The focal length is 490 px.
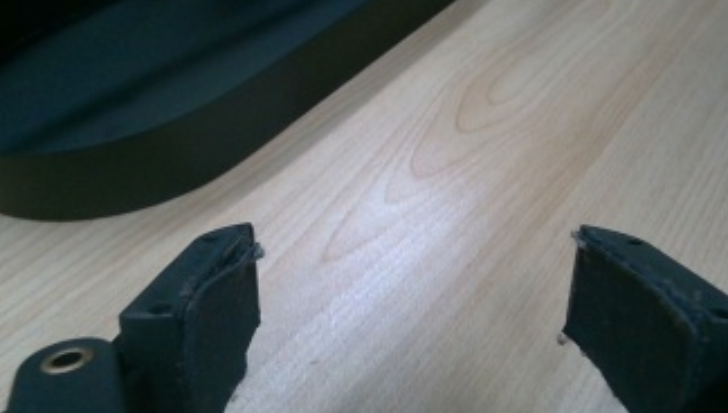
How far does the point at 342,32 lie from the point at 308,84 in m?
0.024

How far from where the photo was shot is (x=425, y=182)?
6.77 inches

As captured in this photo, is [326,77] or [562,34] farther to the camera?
[562,34]

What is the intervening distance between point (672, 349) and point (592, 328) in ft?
0.070

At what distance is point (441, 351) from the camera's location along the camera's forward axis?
13.2 centimetres

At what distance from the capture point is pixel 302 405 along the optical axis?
124mm

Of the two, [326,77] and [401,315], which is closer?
[401,315]

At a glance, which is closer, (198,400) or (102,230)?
(198,400)

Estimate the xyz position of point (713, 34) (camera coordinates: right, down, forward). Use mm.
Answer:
(159, -78, 222)

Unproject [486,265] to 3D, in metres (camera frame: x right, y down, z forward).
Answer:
(0.038, 0.018, 0.149)

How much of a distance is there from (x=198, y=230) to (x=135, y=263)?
2.2cm

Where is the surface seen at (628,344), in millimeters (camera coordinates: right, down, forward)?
(43, 23, 78)

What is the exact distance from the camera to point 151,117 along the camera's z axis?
0.200 meters

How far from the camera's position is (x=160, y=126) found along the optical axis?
15.3 centimetres

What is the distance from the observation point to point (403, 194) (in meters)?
0.169

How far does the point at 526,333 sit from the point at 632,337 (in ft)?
0.197

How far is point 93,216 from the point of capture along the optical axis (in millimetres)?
167

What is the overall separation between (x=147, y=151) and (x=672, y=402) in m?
0.150

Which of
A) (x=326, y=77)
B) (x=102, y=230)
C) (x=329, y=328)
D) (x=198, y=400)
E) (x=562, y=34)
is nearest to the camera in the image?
(x=198, y=400)

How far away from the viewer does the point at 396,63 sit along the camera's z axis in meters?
0.217

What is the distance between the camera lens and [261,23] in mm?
242

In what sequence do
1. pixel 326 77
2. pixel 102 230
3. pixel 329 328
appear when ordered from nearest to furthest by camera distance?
pixel 329 328 → pixel 102 230 → pixel 326 77

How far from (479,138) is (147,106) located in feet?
0.446
